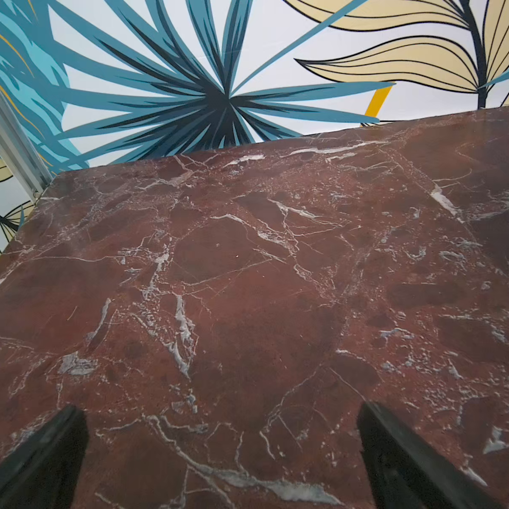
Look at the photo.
**Question:** left or right to line up w/ the marble at (209, 295)?
**Answer:** left

**Question:** How far does the camera sit from the marble at (209, 295)?
**Answer:** 24.0 cm

